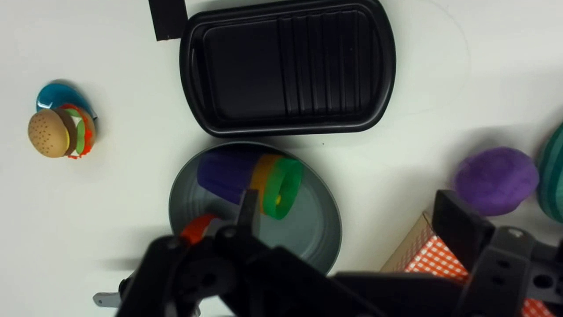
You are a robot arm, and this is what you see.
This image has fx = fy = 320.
Camera distance of the toy burger near (50, 132) (inches)?
Answer:
around 17.0 inches
Depth reading at the black tray near (246, 75) (inches)?
Answer:
around 16.4 inches
Could you estimate how far the surface at (289, 47) is from the camera (inches)?
Answer:
around 15.5 inches
Which of the two, the surface at (278, 89) or the surface at (477, 284), is further from the camera?
Answer:
the surface at (278, 89)
In this picture, how far from the camera is the surface at (362, 35) (inches)?
Answer:
around 14.7 inches
what is distance of the surface at (368, 87) to the camera
Give it in inches.
Answer:
around 15.3 inches
what is distance between the toy burger near (50, 132) and the surface at (368, 87)
Give it in inches.
Answer:
around 16.5 inches
